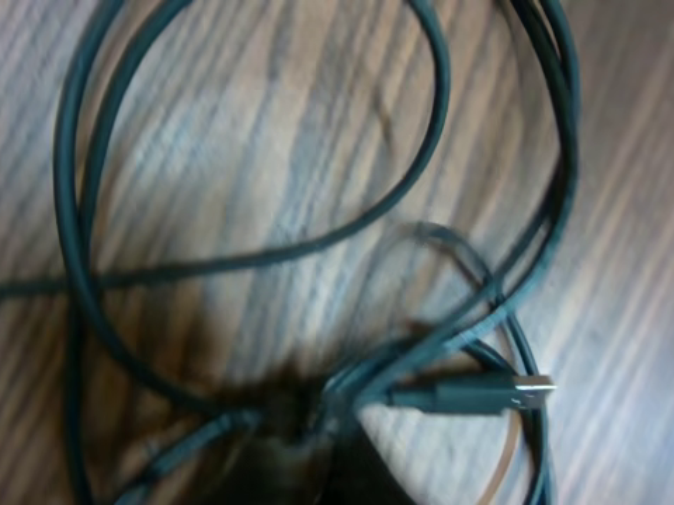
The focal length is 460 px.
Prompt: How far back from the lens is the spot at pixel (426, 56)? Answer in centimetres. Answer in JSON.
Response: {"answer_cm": 13.3}

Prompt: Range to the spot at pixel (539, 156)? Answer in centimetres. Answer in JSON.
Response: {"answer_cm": 14.9}

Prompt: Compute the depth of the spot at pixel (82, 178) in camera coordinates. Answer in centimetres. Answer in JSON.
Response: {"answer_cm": 10.5}

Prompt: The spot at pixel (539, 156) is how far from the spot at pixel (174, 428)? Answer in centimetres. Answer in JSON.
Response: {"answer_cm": 13.5}

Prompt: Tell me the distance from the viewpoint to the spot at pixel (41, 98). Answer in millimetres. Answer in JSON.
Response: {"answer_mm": 102}

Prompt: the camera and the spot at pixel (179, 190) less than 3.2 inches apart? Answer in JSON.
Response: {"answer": false}

